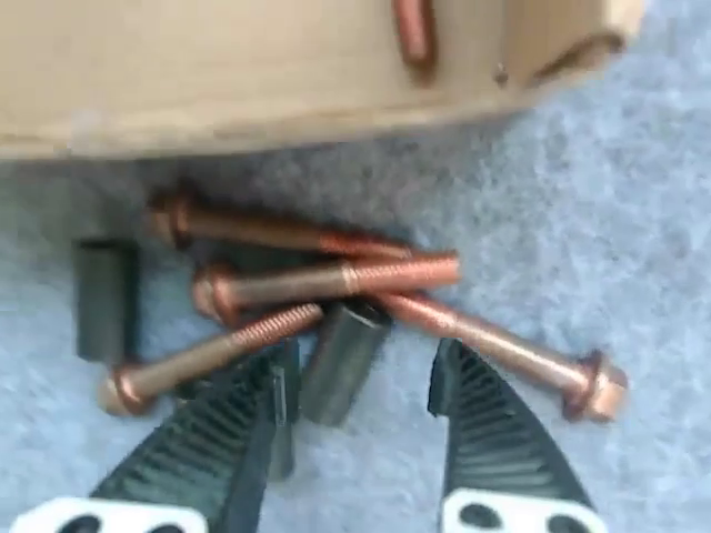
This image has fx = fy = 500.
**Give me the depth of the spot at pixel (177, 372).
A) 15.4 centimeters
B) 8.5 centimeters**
A

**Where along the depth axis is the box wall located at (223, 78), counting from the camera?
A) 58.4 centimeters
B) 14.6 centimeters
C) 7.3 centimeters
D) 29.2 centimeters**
B

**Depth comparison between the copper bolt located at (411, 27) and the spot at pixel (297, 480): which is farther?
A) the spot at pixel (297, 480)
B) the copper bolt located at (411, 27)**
A

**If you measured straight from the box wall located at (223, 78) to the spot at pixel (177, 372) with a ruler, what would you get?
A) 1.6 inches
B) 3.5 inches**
B

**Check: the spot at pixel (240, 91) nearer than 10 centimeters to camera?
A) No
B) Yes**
A

